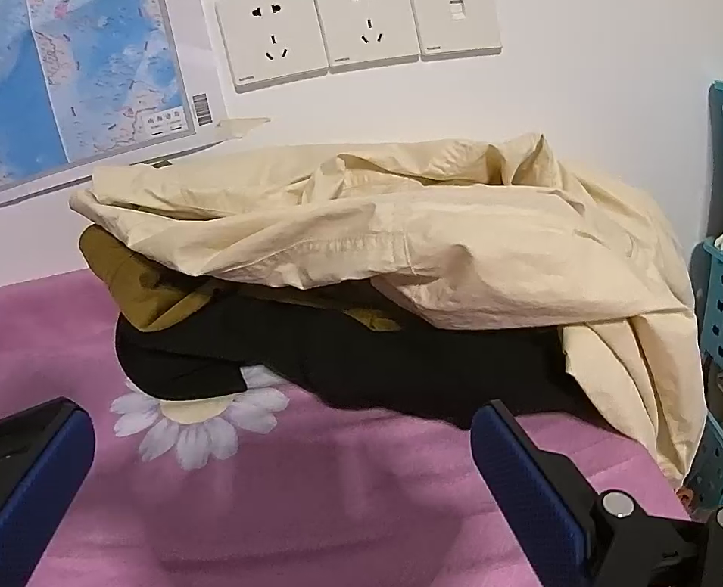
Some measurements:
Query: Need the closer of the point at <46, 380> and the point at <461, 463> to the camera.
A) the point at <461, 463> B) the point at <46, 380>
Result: A
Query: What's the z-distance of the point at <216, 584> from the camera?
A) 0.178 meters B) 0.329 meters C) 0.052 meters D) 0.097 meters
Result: A
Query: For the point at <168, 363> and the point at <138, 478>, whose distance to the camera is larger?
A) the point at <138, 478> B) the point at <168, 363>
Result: B
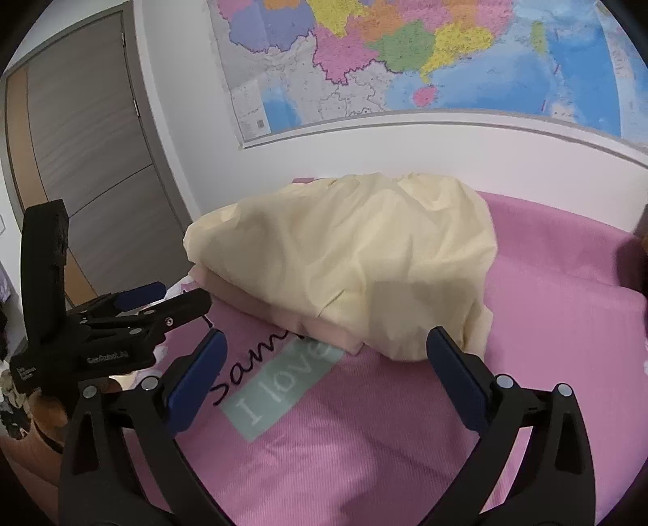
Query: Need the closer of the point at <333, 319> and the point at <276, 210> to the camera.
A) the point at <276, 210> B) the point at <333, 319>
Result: B
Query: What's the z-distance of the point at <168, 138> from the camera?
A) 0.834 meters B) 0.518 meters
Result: A
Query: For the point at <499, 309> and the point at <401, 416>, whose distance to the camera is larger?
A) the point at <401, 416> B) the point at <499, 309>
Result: B
